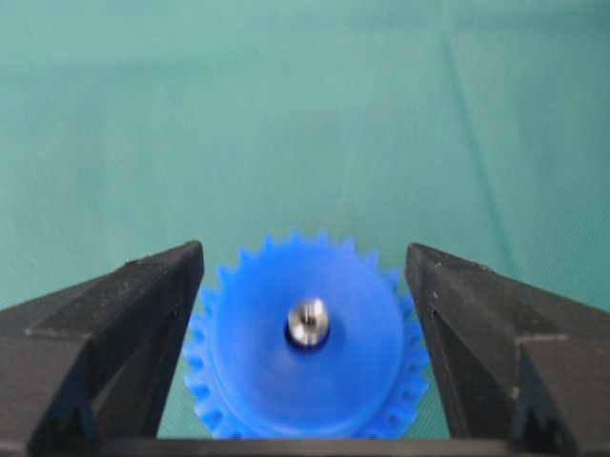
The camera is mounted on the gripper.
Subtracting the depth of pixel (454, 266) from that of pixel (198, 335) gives 7.0 centimeters.
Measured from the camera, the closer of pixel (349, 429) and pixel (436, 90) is pixel (349, 429).
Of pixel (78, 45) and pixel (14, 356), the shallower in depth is pixel (14, 356).
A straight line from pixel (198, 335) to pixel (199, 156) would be 9.3 centimeters long.
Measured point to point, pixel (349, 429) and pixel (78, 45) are 22.1 centimeters apart.
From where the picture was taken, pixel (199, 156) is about 26.5 centimeters away.
